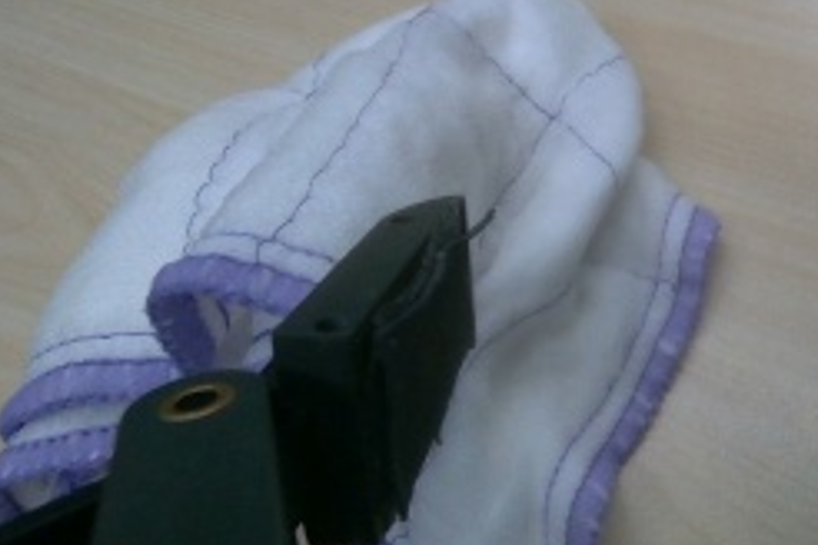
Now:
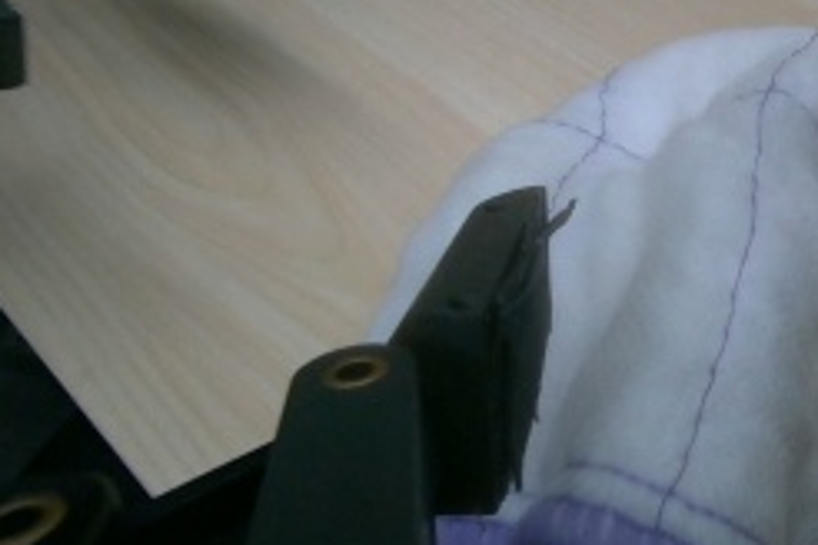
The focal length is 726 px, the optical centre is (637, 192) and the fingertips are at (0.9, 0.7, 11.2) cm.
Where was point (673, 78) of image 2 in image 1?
[370, 38]
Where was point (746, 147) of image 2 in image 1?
[391, 47]
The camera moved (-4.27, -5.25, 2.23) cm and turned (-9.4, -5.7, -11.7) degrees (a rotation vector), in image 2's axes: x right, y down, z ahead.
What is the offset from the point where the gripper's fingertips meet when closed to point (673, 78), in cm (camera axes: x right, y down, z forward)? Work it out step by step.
In image 1: (370, 38)
Lens distortion: small
With the camera's turn undone = (370, 38) rotated by (9.4, 5.7, 11.7) degrees = (486, -131)
Parallax in y = -131 − 78 = -209 px
Pixels from centre = -131 − 192 = -323 px
Depth = (focal length × move down − pixels from centre × move ahead) ÷ parallax = (726 × (-5.25) − (-323) × 2.23) ÷ (-209) = (-3811.5 − (-720.29)) ÷ (-209) = -3091.21 ÷ (-209) = 14.8 cm
Right of the camera = (x − centre x) × depth ÷ focal length = (673 − 637) × 14.8 ÷ 726 = 0.7 cm
Down from the camera = (y − centre y) × depth ÷ focal length = (78 − 192) × 14.8 ÷ 726 = -2.3 cm
From the fingertips = (right, down, depth) − fingertips = (0.7, -2.3, 14.8) − (0.9, 0.7, 11.2) = (-0.2, -3.0, 3.6) cm
Would the fingertips close on that exact spot? no
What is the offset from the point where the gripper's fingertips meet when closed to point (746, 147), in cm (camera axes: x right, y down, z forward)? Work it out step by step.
In image 1: (391, 47)
Lens distortion: small
With the camera's turn undone = (391, 47) rotated by (9.4, 5.7, 11.7) degrees = (505, -118)
Parallax in y = -118 − 147 = -265 px
Pixels from centre = -118 − 192 = -310 px
Depth = (focal length × move down − pixels from centre × move ahead) ÷ parallax = (726 × (-5.25) − (-310) × 2.23) ÷ (-265) = (-3811.5 − (-691.3)) ÷ (-265) = -3120.2 ÷ (-265) = 11.8 cm
Right of the camera = (x − centre x) × depth ÷ focal length = (746 − 637) × 11.8 ÷ 726 = 1.8 cm
Down from the camera = (y − centre y) × depth ÷ focal length = (147 − 192) × 11.8 ÷ 726 = -0.7 cm
From the fingertips = (right, down, depth) − fingertips = (1.8, -0.7, 11.8) − (0.9, 0.7, 11.2) = (0.9, -1.4, 0.6) cm
Would the fingertips close on that exact spot? maybe
